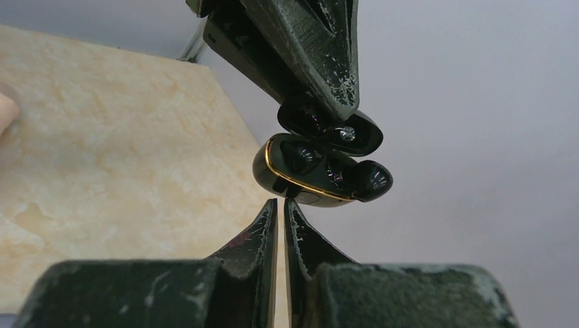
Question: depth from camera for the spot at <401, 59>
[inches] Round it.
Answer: 21 inches

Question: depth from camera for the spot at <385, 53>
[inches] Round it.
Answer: 22 inches

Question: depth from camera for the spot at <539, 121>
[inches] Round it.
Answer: 17 inches

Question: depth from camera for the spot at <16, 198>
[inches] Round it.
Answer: 13 inches

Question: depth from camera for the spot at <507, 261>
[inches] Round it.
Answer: 19 inches

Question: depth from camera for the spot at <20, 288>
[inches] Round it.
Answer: 11 inches

